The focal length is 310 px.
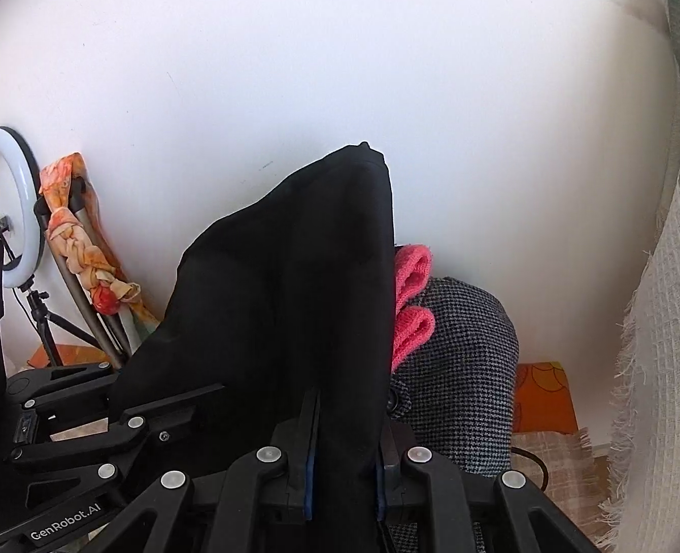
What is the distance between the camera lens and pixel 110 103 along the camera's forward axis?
187 mm

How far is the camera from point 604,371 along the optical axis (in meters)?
0.24

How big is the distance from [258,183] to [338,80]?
9.4 centimetres

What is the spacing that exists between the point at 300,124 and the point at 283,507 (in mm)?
203

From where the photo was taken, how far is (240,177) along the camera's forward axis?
0.722 feet

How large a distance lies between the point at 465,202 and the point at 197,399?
0.20m

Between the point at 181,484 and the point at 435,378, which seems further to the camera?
the point at 435,378

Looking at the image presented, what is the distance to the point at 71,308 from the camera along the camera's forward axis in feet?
1.23

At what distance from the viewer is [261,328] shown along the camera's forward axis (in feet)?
0.49

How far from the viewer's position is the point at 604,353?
236 millimetres

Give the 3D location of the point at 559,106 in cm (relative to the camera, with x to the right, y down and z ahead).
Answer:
(13.5, -11.1, 13.9)

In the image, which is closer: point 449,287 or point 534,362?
point 449,287

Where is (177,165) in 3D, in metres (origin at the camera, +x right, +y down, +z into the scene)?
(-0.130, -0.094, 0.221)

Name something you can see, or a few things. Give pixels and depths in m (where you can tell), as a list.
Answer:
- pants (303, 285)
- pink cloth (411, 331)
- knotted orange scarf (79, 244): 0.219 m
- grey houndstooth garment (461, 366)

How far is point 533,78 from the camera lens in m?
0.14

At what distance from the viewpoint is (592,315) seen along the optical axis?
21.8cm

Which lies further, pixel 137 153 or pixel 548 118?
pixel 137 153

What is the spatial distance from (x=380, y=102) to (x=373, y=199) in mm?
101
